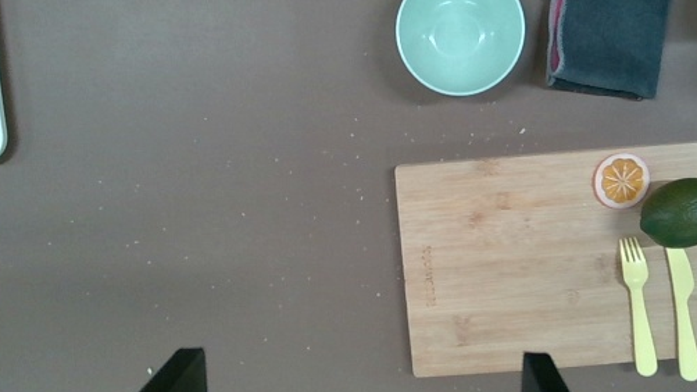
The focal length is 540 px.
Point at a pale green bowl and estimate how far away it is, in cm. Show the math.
Pixel: (461, 17)
Opposite edges: (396, 29), (524, 29)
Apparent span = 524 - 396 = 128 px
Real span ~ 11.9 cm
Depth = focal length * real span / apparent span = 540 * 11.9 / 128 = 50.2 cm
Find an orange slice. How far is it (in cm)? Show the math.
Pixel: (621, 180)
Opposite edges: (594, 180), (649, 180)
Apparent span = 649 - 594 = 55 px
Real span ~ 5.6 cm
Depth = focal length * real span / apparent span = 540 * 5.6 / 55 = 55.0 cm
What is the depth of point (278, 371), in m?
0.615
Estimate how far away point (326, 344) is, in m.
0.608
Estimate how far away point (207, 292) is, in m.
0.602
